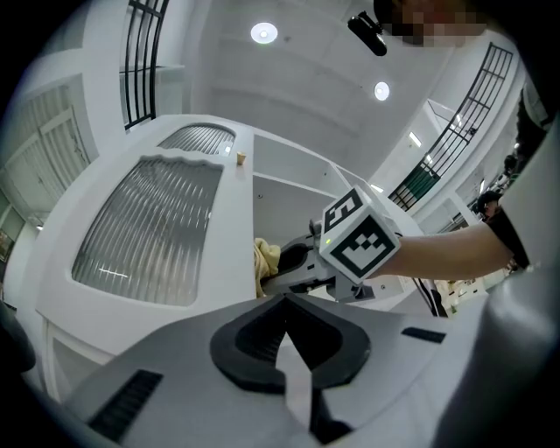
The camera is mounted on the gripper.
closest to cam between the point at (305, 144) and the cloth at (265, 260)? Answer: The cloth at (265, 260) sits closer.
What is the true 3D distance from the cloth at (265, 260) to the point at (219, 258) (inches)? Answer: Around 3 in.
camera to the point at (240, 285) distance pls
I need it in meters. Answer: The depth is 0.13 m.
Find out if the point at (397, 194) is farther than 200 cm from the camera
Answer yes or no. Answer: yes
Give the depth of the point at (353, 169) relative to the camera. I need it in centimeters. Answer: 377 cm, roughly.
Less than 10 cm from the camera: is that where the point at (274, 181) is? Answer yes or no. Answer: no
